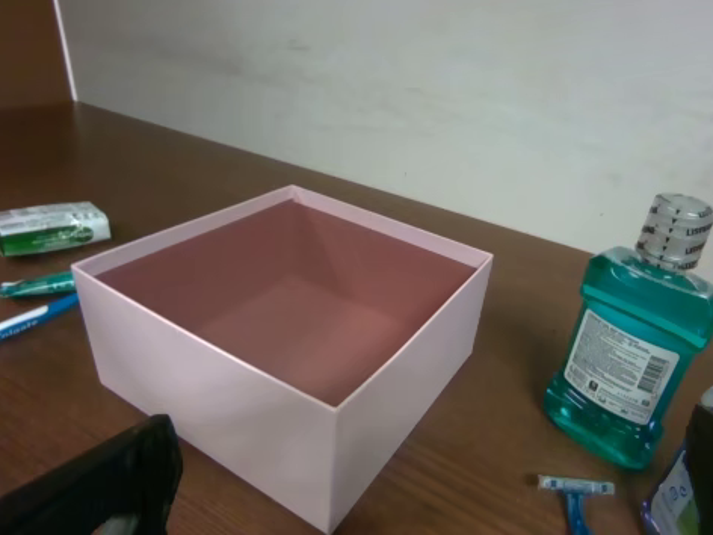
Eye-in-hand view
- Am I to the right of the box at column 284, row 315, meaning I should slide left? Write 1 for yes and 0 for no.
- 1
- Estimate how much forward motion is left before the fingertips come level with the white cap at column 680, row 219.
- Looks like 163 mm.
- Determine the left-right offset of the teal mouthwash bottle from the fingertips.
- It comes to 128 mm right.
- If I wanted my jaws lined up with the white cap at column 680, row 219, how far would I slide sideways?
- Something like 133 mm right.
- In gripper-forward terms, how far away is the box at column 284, row 315 from the tips?
- Roughly 290 mm.
